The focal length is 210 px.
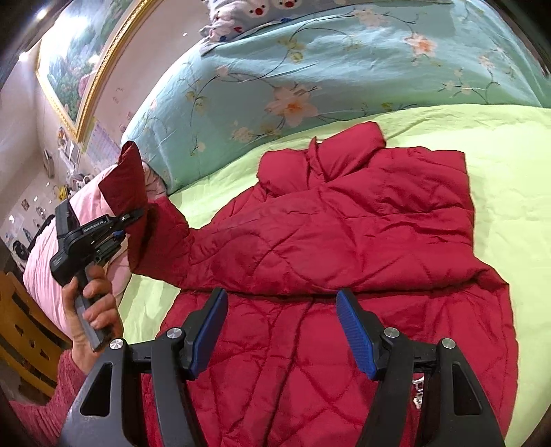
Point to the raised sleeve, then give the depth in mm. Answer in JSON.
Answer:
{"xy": [127, 179], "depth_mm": 245}

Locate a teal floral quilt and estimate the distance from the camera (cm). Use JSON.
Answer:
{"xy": [310, 69], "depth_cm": 32.0}

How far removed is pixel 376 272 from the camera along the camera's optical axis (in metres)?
0.176

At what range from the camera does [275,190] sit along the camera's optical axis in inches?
15.46

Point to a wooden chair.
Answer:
(24,330)

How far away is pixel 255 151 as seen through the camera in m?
0.503

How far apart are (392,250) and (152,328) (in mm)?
475

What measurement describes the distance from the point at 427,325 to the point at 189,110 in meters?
0.613

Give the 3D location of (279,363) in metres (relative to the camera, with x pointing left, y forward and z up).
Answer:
(0.000, 0.191, -0.133)

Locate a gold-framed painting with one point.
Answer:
[75,65]

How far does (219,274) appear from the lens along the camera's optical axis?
29.5 centimetres

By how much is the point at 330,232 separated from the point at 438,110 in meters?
0.356

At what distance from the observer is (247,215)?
0.314 meters

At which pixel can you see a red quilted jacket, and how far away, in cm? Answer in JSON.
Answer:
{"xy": [344, 234], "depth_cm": 23.6}

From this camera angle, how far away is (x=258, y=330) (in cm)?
23.6

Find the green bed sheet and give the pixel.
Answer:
(509, 165)

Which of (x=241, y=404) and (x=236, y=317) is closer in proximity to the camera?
(x=241, y=404)

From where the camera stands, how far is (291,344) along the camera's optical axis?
20.1 centimetres

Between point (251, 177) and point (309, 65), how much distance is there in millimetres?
300

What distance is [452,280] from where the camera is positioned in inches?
5.49

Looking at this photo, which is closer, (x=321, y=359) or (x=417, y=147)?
(x=321, y=359)

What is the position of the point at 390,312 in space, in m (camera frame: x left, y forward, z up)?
(-0.095, 0.155, -0.066)

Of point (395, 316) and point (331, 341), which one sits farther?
point (331, 341)
